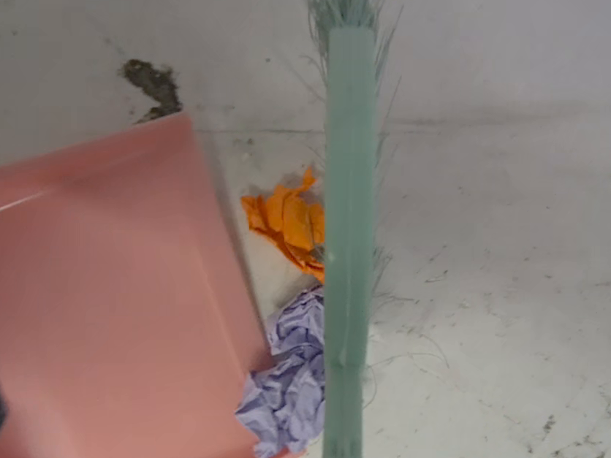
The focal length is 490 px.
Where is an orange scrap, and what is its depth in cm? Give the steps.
Position in the image: (281, 217)
Edge pixels: (276, 186), (306, 272)
Size in the image = √((306 - 276)² + (272 - 186)²) = 91 px
Physical size ≈ 3.9 cm
Distance from the camera = focal length × physical size / size in the image = 490 × 3.9 / 91 = 21.0 cm
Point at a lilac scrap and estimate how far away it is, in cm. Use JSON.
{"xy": [281, 403], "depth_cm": 22.3}
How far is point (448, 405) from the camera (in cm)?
24.1
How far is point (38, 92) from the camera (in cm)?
20.7
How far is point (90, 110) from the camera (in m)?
0.211
